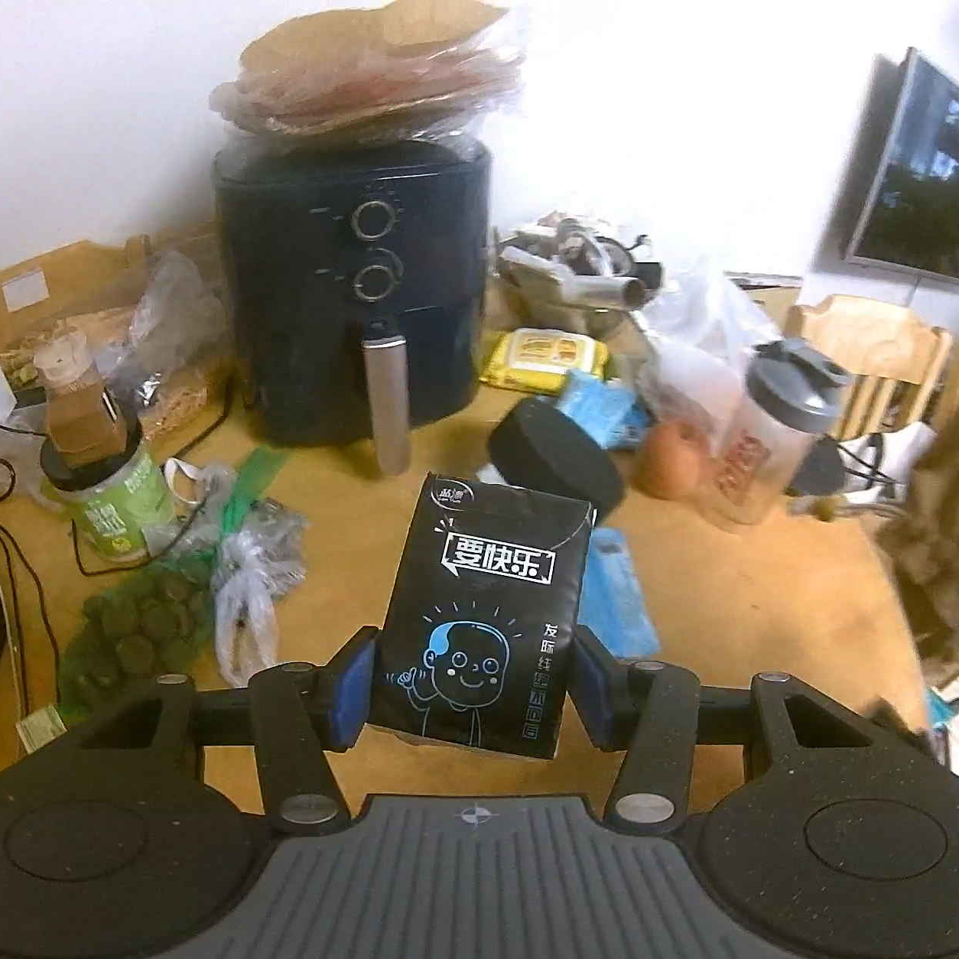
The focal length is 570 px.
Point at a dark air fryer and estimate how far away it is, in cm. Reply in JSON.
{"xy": [354, 253], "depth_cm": 39.3}
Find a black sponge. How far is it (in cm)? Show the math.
Location: (537, 446)
Edge pixels: (503, 419), (610, 512)
Apparent size = √((610 - 503)² + (512 - 419)²) = 142 px
True size ≈ 11.3 cm
Distance from the camera = focal length · true size / apparent size = 570 · 11.3 / 142 = 45.4 cm
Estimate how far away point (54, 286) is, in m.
0.586
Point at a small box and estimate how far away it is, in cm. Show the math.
Location: (477, 636)
Edge pixels: (459, 744), (503, 486)
Apparent size = √((503 - 459)² + (744 - 486)²) = 262 px
True size ≈ 6.3 cm
Distance from the camera = focal length · true size / apparent size = 570 · 6.3 / 262 = 13.7 cm
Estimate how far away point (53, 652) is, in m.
0.374
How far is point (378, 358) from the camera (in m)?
0.421
